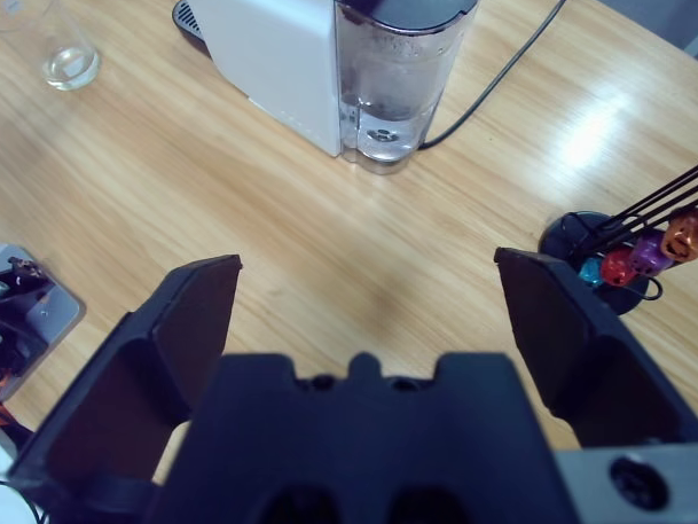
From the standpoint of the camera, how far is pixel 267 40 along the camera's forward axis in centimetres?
28.9

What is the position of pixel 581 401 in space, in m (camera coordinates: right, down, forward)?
(0.055, 0.033, 0.077)

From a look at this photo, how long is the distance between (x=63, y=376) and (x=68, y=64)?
33.7cm

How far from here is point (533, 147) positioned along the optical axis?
385 millimetres

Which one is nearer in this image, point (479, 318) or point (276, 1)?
point (276, 1)

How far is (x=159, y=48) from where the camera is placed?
0.429m

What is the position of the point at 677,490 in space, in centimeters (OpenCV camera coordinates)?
(4.3, 3.0, 4.0)

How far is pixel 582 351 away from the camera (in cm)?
7.1

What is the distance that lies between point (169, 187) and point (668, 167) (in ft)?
1.848

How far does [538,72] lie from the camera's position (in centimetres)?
41.7

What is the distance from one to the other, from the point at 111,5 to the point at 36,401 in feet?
1.591

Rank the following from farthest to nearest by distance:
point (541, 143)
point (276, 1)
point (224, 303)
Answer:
point (541, 143)
point (276, 1)
point (224, 303)

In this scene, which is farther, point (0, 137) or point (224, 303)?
point (0, 137)

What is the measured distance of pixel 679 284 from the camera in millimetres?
336

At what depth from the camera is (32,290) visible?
1.037 ft

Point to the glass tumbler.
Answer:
(39, 34)

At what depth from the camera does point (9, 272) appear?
31.1cm

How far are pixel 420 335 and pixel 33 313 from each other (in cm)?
36.4
